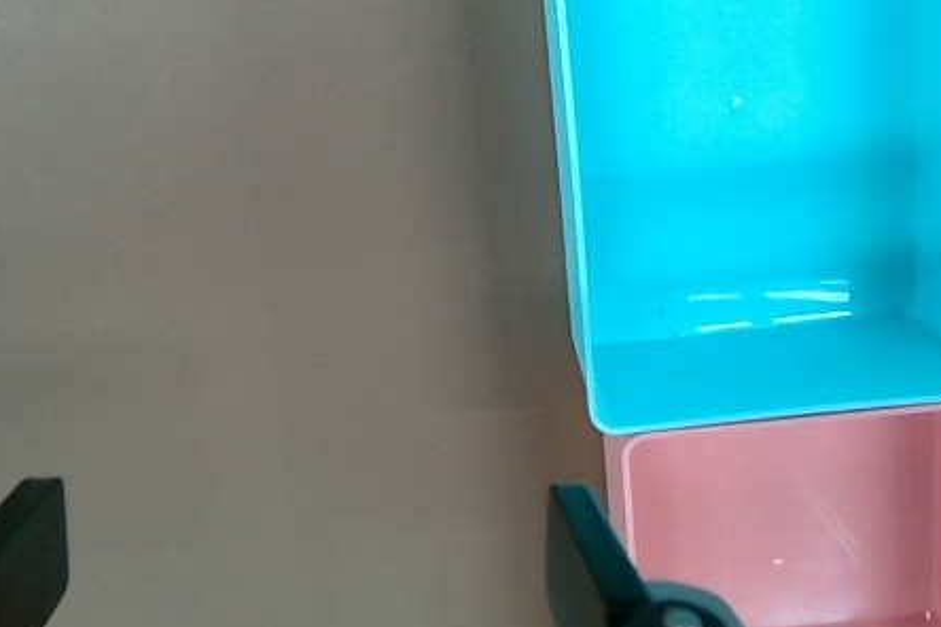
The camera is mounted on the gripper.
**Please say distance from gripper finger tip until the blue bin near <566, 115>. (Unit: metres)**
0.298

